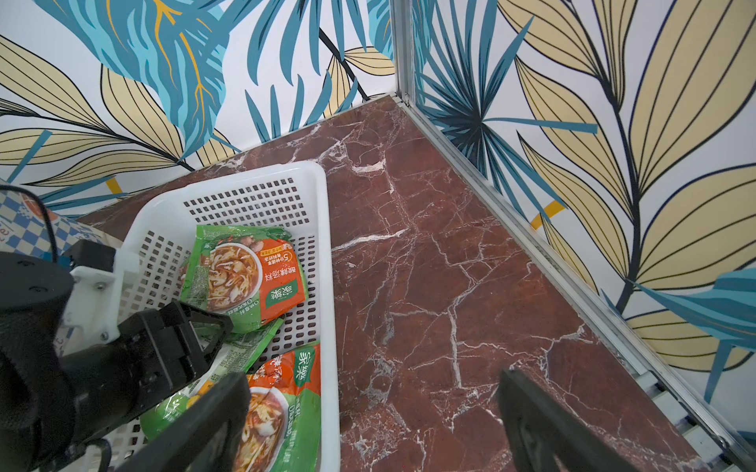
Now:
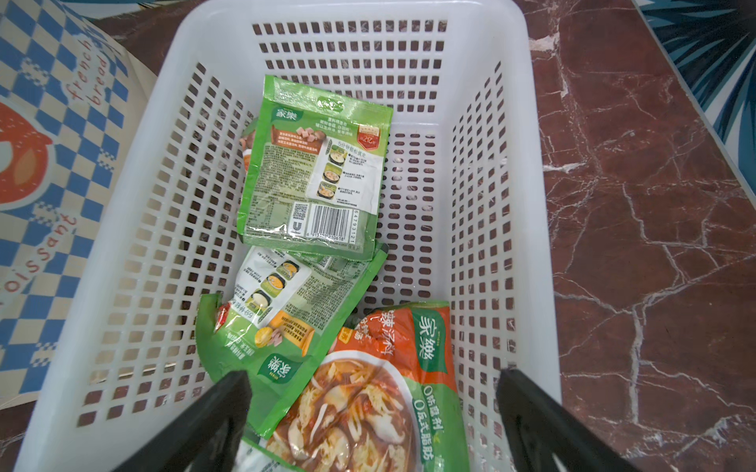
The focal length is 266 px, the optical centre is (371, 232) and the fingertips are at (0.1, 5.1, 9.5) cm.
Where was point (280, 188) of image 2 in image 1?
[206, 292]
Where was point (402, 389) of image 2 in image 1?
[282, 402]
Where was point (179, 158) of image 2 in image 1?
[134, 290]
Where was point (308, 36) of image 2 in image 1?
[218, 200]
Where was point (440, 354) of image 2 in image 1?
[309, 373]
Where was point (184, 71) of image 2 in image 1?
[140, 237]
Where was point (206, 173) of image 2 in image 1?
[153, 296]
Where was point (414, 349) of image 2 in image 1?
[293, 375]
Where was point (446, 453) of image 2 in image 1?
[299, 427]
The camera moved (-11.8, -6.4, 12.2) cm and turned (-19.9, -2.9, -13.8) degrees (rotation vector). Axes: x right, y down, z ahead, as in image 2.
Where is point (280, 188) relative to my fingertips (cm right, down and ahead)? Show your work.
Match in image 1: (206, 292)
Lens distortion: small
Corrected for the turn = (206, 292) rotated by (19.9, 2.9, 13.8) degrees = (225, 160)
Disparity in x = 225 - 280 = -55 px
Pixels from centre = 225 - 371 = -146 px
Depth = (focal length * move right - pixels from centre * move ahead) / disparity = (266 * (-11.8) - (-146) * 12.2) / (-55) = (-3138.8 - (-1781.2)) / (-55) = -1357.6 / (-55) = 24.7 cm
Right of the camera: about -8.4 cm
Down from the camera: about -3.8 cm
From the fingertips = (right, down, depth) - fingertips = (-8.4, -3.8, 24.7) - (0.1, 5.1, 9.5) = (-8.5, -8.9, 15.2) cm
Between the fingers? no
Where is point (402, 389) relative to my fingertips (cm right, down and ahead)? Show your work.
Match in image 1: (282, 402)
Lens distortion: small
Corrected for the turn = (282, 402) rotated by (19.9, 2.9, 13.8) degrees = (284, 271)
Disparity in x = 284 - 402 = -118 px
Pixels from centre = 284 - 371 = -87 px
Depth = (focal length * move right - pixels from centre * move ahead) / disparity = (266 * (-11.8) - (-87) * 12.2) / (-118) = (-3138.8 - (-1061.4)) / (-118) = -2077.4 / (-118) = 17.6 cm
Right of the camera: about 2.1 cm
Down from the camera: about 9.8 cm
From the fingertips = (right, down, depth) - fingertips = (2.1, 9.8, 17.6) - (0.1, 5.1, 9.5) = (2.0, 4.7, 8.1) cm
Between the fingers? no
